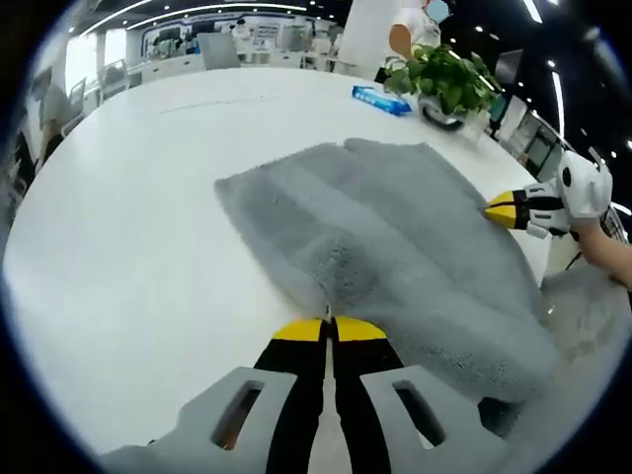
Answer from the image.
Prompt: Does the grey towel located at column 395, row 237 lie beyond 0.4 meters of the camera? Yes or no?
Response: no

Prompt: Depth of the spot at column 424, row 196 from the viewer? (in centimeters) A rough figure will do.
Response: 21 centimeters

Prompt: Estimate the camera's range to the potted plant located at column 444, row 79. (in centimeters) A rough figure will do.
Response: 42 centimeters

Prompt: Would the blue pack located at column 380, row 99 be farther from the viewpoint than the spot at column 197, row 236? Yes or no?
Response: yes

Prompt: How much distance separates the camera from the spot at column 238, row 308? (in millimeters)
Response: 116 millimeters

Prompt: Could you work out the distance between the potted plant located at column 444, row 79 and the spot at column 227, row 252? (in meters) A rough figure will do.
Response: 0.68 meters

